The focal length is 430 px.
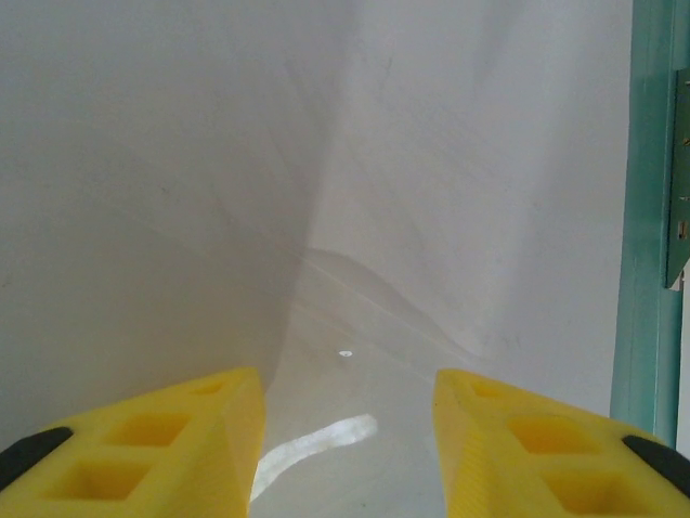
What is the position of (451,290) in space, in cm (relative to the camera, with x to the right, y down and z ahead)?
(3.0, 0.9, 12.2)

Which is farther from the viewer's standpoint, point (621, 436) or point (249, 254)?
point (249, 254)

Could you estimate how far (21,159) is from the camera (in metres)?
0.069

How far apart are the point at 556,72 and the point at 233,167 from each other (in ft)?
0.381

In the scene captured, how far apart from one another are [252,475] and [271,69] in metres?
0.087

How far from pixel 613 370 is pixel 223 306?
6.56 inches

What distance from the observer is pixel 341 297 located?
0.338 feet

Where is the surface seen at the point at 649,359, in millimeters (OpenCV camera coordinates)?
(138, 45, 191)

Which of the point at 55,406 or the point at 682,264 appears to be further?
the point at 682,264

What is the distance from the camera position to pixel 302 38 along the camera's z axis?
0.093m

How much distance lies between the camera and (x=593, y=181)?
0.156 metres

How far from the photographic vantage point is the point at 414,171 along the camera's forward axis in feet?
0.366

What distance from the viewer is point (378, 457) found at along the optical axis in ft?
0.369

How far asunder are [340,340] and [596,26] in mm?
146

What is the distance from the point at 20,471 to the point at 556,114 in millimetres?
162

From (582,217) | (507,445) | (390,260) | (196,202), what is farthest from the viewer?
(582,217)

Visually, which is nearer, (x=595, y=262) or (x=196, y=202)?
(x=196, y=202)

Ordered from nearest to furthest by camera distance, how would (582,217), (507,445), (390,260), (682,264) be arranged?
(507,445) < (390,260) < (582,217) < (682,264)

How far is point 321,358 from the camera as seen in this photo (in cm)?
10.1

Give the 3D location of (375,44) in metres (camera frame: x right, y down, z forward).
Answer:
(0.007, -0.052, 0.102)

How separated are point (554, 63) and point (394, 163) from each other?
0.076 m

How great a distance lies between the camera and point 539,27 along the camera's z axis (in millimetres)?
134

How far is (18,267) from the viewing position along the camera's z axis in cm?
7.0
